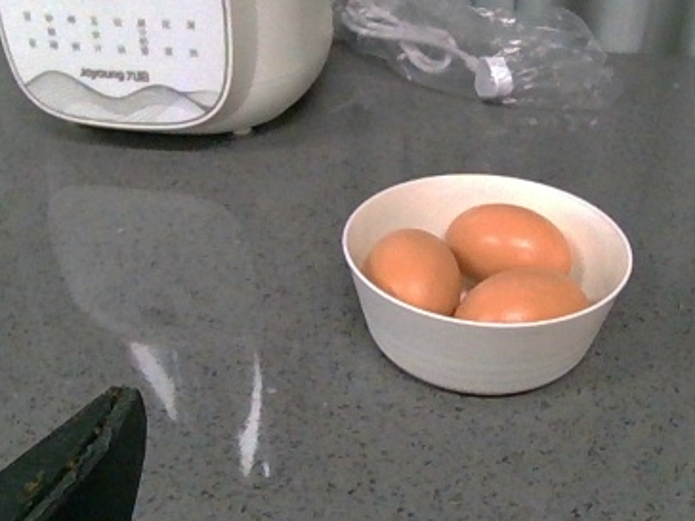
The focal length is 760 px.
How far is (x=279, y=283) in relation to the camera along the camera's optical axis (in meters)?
0.373

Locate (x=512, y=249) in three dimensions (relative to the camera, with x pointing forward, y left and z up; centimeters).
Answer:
(32.9, -7.2, 0.5)

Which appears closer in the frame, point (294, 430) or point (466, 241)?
point (294, 430)

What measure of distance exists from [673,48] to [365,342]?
1.744 feet

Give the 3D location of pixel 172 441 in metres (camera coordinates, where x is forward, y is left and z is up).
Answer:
(0.286, 0.064, -0.067)

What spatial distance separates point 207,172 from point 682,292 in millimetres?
283

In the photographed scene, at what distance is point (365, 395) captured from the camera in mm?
304

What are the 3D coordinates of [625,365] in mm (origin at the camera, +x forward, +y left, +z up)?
(317, -117, -44)

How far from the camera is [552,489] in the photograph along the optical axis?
0.863 feet

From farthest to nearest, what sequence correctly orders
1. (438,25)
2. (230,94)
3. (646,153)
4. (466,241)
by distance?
(438,25), (646,153), (230,94), (466,241)

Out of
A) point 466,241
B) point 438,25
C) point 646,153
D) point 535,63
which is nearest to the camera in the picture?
point 466,241

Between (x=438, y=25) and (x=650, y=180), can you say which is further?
(x=438, y=25)

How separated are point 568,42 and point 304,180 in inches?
9.48

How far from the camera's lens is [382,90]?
1.984 ft

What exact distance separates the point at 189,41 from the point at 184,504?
11.15 inches

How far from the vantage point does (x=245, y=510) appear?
25.9cm

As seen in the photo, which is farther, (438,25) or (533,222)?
(438,25)

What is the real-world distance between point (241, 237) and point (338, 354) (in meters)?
0.112

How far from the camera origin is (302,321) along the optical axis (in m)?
0.347

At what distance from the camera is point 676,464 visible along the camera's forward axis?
0.271m

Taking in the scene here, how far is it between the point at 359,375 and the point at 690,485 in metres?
0.130

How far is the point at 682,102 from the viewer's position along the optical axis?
1.915ft

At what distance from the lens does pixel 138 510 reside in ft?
0.851
